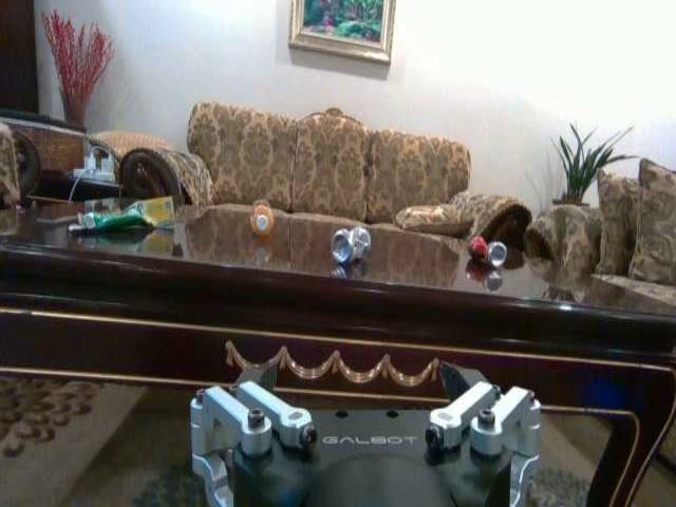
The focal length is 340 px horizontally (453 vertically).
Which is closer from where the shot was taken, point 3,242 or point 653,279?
point 3,242

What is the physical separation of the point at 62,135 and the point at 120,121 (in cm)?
70.6

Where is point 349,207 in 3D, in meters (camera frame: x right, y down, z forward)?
(0.051, -0.272, 2.418)

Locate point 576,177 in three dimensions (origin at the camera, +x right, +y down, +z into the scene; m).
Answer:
(1.812, -0.469, 2.630)

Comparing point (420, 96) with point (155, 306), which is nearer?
point (155, 306)

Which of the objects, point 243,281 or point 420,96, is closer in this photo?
point 243,281

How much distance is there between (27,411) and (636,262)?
2328 mm

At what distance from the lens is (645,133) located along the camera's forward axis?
2.871 meters

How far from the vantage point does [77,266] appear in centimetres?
62.2

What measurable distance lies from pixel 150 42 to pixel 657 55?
3.987 m

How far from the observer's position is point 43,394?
3.800 ft

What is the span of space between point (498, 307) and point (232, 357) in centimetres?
55.1

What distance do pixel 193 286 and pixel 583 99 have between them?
330.6 centimetres

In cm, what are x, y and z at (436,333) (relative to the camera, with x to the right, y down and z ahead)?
(20.1, 11.8, 72.4)

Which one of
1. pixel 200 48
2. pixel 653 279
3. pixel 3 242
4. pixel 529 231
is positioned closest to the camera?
pixel 3 242

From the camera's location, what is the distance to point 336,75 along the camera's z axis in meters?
2.655

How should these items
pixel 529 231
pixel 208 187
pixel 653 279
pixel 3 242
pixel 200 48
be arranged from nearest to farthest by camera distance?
1. pixel 3 242
2. pixel 653 279
3. pixel 529 231
4. pixel 208 187
5. pixel 200 48

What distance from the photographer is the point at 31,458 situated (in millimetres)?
934

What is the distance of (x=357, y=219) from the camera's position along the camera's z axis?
2304mm

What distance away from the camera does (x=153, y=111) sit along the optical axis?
8.380 ft

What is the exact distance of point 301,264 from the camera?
0.725m

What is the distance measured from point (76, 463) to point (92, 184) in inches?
51.24

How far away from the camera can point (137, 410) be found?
3.789 ft
